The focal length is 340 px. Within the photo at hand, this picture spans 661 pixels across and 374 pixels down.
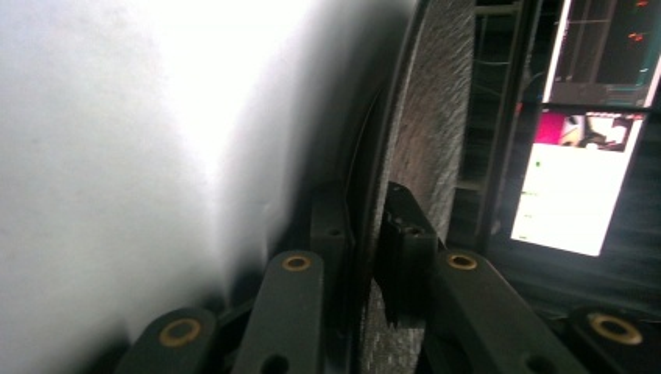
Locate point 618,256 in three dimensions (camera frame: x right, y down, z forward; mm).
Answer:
(1462, 353, 1705)

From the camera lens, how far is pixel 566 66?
51.69 inches

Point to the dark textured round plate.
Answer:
(424, 117)

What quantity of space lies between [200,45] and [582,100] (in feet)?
5.423

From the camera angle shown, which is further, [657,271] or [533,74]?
[657,271]

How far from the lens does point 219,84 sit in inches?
2.71

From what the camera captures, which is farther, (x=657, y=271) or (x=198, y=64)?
(x=657, y=271)

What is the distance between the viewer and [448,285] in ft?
0.206

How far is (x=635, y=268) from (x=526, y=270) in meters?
0.480

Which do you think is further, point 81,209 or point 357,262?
point 357,262

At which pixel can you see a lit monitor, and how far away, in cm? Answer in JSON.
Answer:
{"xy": [582, 178], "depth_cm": 139.9}

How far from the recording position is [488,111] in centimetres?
148.4

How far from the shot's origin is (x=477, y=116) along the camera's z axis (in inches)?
59.30

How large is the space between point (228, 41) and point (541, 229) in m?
1.761

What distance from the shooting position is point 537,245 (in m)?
1.554

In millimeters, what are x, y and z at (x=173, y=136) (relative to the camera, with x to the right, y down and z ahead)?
(-29, -9, 62)

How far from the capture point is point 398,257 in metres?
0.076

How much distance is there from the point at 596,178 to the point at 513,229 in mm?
385

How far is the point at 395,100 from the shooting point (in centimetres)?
7.5
